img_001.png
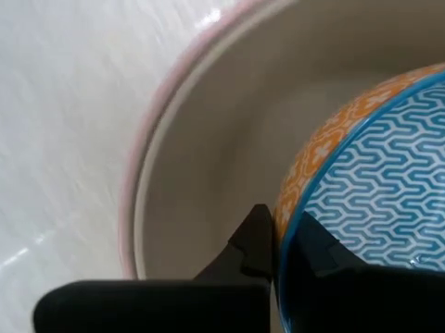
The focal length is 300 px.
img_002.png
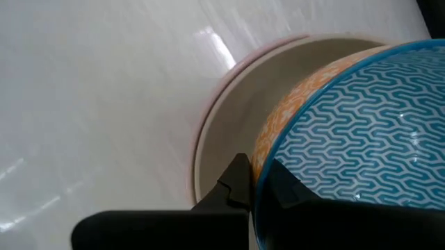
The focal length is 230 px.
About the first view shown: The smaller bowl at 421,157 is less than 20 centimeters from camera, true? yes
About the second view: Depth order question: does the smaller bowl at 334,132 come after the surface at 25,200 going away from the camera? no
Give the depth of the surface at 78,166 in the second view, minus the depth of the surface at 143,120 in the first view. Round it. 5 centimeters
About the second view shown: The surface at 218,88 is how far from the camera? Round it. 23 centimeters
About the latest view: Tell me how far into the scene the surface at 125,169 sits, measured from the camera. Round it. 23 centimeters
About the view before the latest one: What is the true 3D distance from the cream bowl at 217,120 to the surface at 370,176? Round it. 8 centimeters
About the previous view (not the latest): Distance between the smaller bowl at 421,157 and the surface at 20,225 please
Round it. 23 centimeters
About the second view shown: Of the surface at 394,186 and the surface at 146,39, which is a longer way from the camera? the surface at 146,39
